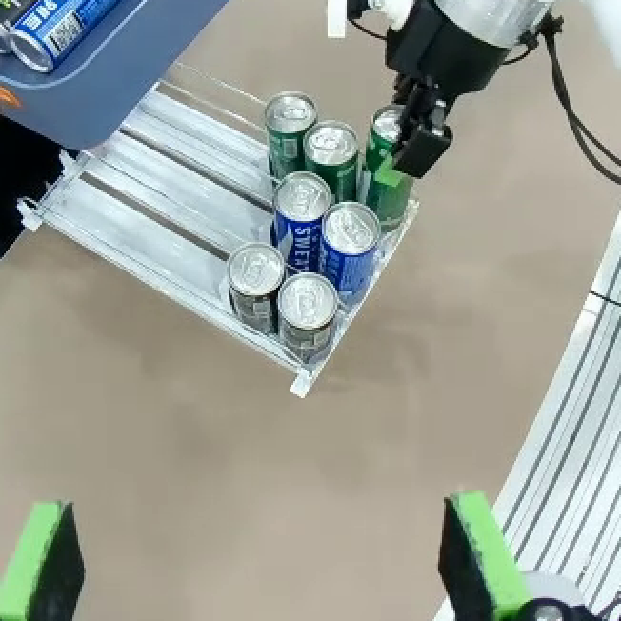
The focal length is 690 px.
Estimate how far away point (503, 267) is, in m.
0.73
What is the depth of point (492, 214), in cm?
75.3
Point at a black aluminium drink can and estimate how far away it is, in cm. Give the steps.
Position in the image: (256, 263)
Edge pixels: (229, 287), (279, 287)
Apparent size = 279 − 229 = 50 px
Physical size ≈ 4.3 cm
Distance from the camera = focal length × physical size / apparent size = 690 × 4.3 / 50 = 59.3 cm
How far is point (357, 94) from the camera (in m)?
0.82
